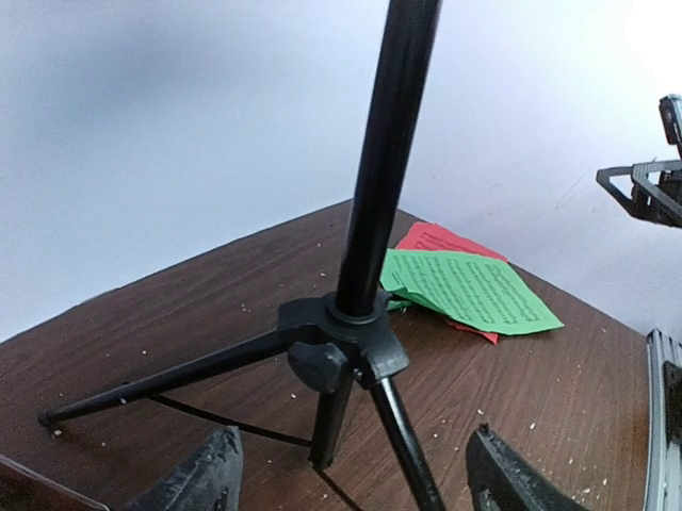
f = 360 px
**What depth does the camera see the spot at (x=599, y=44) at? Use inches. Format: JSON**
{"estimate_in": 17.9}

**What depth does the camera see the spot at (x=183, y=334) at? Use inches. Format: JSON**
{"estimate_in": 15.3}

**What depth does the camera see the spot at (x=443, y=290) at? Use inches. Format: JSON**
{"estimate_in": 21.4}

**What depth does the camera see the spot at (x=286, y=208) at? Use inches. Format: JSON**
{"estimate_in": 25.9}

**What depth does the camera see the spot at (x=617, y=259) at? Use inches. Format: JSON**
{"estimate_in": 22.6}

